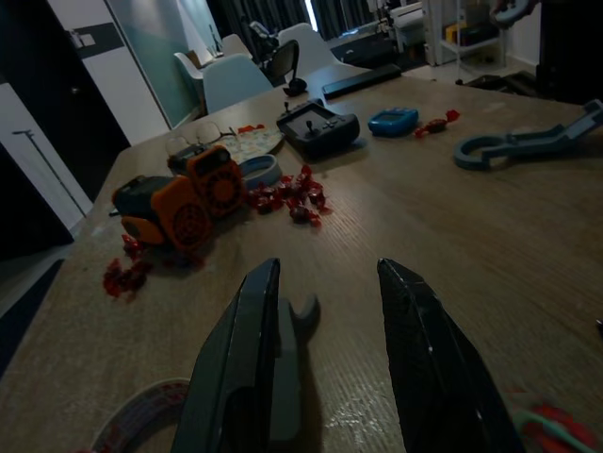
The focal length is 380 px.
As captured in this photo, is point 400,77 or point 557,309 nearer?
point 557,309

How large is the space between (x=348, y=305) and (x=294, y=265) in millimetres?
84

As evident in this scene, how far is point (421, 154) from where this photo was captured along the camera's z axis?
0.48 meters

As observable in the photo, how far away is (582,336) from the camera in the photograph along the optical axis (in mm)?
222

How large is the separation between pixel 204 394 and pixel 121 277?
0.42 meters

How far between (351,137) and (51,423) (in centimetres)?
48.2

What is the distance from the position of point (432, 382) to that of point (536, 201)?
329mm

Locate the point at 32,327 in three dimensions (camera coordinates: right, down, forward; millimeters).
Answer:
(-301, 105, 428)

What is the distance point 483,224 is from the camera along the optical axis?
0.33 metres

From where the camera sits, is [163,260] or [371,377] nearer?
[371,377]

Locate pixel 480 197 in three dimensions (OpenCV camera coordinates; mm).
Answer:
(173, -34, 366)

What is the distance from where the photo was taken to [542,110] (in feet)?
1.55

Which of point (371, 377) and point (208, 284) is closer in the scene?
point (371, 377)

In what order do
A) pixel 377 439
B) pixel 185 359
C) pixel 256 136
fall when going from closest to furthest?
pixel 377 439, pixel 185 359, pixel 256 136

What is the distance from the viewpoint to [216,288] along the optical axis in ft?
1.26

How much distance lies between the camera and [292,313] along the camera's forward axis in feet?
0.90

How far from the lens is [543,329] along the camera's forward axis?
0.23m

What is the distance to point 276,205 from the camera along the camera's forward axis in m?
0.49

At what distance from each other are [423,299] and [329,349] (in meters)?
0.20

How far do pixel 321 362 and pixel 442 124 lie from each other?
15.27 inches

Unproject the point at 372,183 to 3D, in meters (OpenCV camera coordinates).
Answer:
(0.086, -0.059, 0.459)

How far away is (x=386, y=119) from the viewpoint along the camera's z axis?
22.42 inches

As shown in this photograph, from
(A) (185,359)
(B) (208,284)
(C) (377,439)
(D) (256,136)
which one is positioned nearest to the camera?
(C) (377,439)
